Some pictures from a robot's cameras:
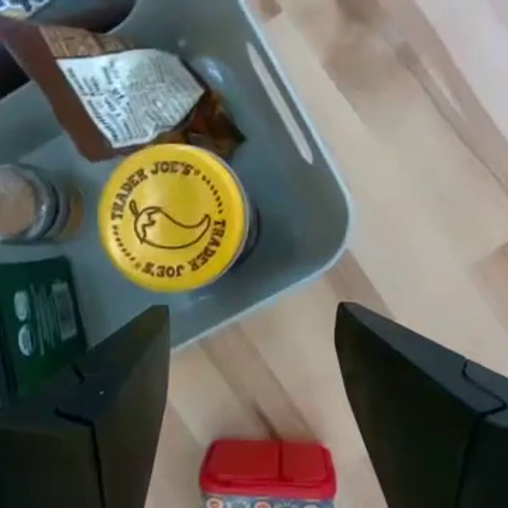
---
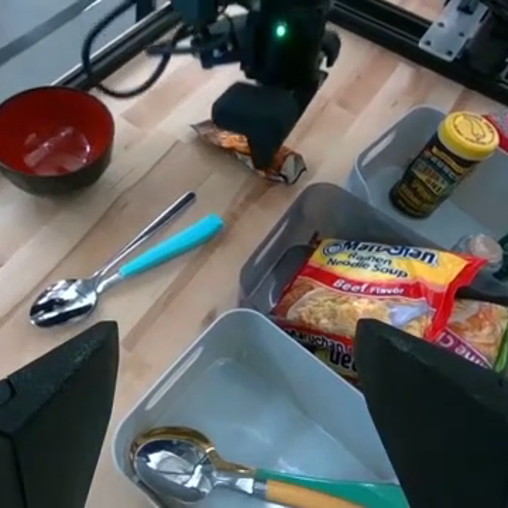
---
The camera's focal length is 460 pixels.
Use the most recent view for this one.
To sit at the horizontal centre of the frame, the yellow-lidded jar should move left.
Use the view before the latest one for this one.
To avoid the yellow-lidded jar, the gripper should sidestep right.
